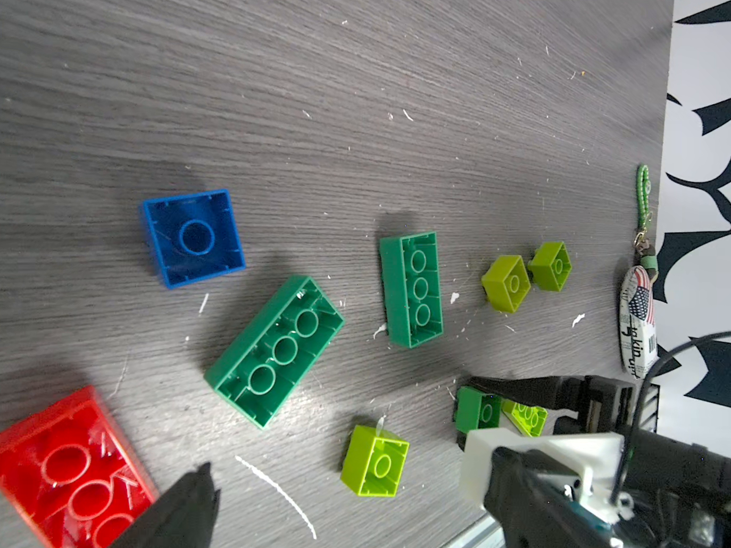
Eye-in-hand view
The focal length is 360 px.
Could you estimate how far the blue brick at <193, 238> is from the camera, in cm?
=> It's roughly 14.2 centimeters from the lens.
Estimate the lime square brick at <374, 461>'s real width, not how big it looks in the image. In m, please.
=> Probably around 0.038 meters.
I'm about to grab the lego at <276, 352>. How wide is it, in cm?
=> 3.5 centimeters
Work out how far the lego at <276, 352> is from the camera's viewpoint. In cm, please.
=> I'd say 17.1 centimeters.
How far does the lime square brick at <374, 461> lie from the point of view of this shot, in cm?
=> The camera is 21.0 centimeters from the lime square brick at <374, 461>.
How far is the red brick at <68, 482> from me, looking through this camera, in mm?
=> 122 millimeters.
